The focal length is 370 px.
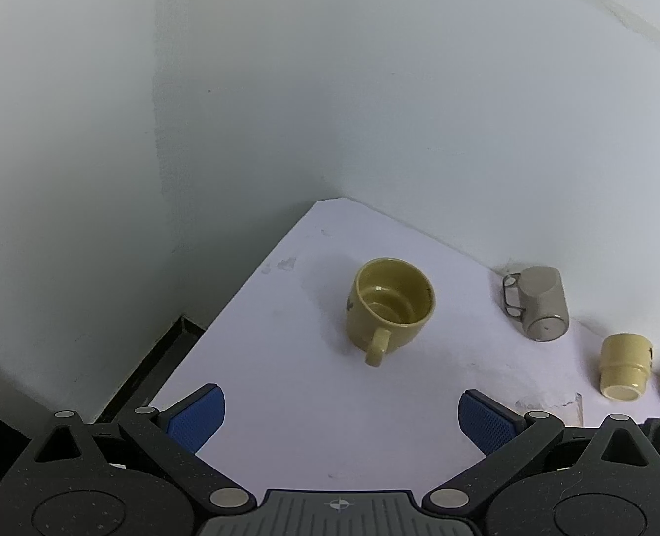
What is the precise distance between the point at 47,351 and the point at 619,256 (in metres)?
1.04

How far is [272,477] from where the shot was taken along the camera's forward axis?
0.29 m

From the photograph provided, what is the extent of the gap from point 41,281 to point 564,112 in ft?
2.78

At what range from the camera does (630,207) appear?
351mm

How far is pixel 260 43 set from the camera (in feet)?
1.47

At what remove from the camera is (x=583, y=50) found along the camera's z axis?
0.28m

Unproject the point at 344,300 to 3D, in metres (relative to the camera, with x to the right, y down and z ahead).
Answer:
(0.018, 0.039, 0.440)

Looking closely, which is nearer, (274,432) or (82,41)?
(274,432)

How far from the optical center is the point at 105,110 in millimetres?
502

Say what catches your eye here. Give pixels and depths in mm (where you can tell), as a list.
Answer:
- yellow mug (388, 307): 421 mm
- glass cup (543, 301)

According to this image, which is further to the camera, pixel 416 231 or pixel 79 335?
pixel 79 335

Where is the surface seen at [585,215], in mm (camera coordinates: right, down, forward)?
(333, -76, 395)

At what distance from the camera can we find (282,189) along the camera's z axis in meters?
0.61

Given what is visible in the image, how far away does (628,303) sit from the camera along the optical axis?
0.42m

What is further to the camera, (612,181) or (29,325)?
(29,325)

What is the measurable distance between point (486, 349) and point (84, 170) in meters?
0.69

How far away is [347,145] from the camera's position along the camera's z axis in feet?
1.66

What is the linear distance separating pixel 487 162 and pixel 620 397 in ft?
1.28
